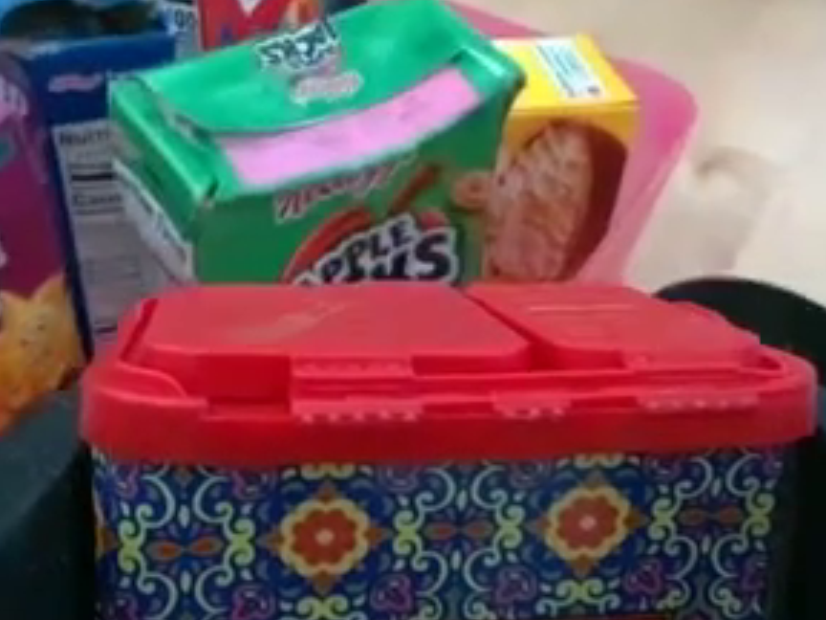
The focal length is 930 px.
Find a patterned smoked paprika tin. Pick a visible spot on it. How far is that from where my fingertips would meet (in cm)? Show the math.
Where the fingertips would meet: pixel (441, 389), depth ≈ 11.0 cm
Patterned smoked paprika tin: pixel (440, 486), depth ≈ 7.3 cm
Forward = object depth - fingertip depth = 7.3 - 11.0 = -3.7 cm
Right of the fingertips ≈ -0.3 cm
Down from the fingertips ≈ 0.1 cm
Total distance = √(forward² + right² + down²) = √((-3.7)² + (-0.3)² + 0.1²) = 3.7 cm
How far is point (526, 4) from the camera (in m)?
0.444
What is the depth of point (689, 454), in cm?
7.6
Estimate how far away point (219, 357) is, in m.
0.077
